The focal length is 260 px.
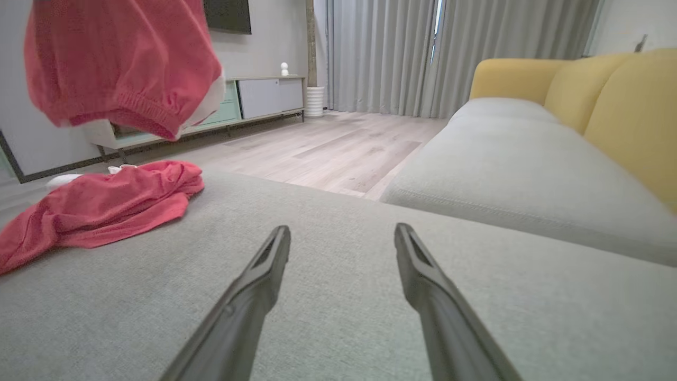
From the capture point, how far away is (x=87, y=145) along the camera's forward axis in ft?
5.464

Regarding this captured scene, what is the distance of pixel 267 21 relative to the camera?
2.667 meters

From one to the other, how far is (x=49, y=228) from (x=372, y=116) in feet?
11.463

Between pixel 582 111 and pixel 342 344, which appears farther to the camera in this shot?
pixel 582 111

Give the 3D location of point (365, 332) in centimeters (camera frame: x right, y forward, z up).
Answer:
(2.1, 20.0, -9.3)

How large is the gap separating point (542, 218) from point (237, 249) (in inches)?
19.66

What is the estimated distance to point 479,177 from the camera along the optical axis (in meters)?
0.553

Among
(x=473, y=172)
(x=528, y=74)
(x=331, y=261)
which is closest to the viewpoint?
(x=331, y=261)

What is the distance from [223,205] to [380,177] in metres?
1.207

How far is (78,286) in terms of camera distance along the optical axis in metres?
0.248

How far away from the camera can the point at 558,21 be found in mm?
2417

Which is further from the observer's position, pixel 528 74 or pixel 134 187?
pixel 528 74

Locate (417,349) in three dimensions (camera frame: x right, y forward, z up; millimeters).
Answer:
(57, 188, -100)

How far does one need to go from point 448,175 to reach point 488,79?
2.242 m

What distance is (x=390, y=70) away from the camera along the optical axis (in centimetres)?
334.8

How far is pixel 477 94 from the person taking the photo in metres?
2.329

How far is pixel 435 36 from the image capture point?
296.9cm
